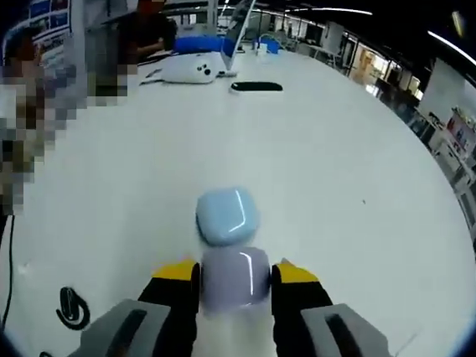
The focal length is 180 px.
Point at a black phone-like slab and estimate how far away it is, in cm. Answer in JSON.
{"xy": [256, 87], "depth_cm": 33.2}
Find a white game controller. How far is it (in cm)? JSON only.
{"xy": [193, 69], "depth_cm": 33.4}
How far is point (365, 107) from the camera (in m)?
0.427
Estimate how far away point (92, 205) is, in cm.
14.4
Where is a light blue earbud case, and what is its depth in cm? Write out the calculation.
Location: (226, 214)
Edge pixels: (195, 221), (258, 212)
Apparent size = √((258 - 195)² + (221 - 212)²) = 64 px
Actual size ≈ 5.2 cm
Distance = focal length · actual size / apparent size = 180 · 5.2 / 64 = 14.6 cm
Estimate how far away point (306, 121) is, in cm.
28.5
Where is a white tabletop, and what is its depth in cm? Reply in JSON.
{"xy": [370, 162], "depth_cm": 23.5}
